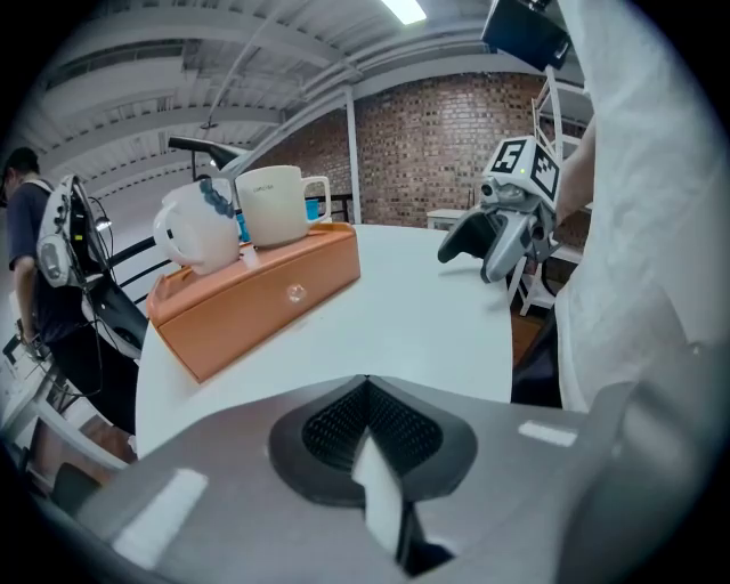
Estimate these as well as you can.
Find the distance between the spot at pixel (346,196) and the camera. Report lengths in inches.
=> 92.5 inches, roughly.
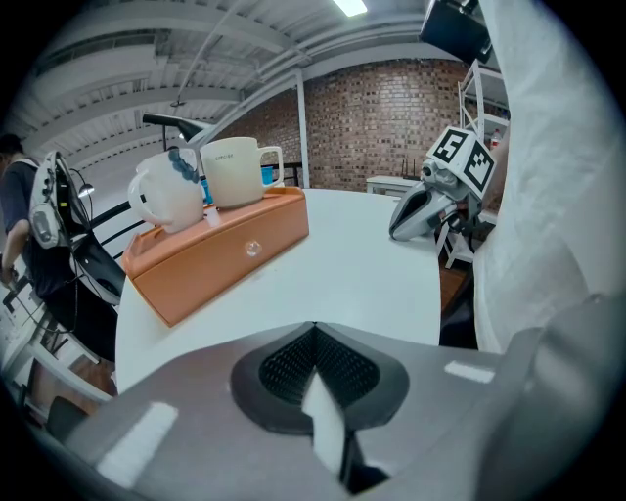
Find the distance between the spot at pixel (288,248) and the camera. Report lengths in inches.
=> 9.2 inches, roughly.
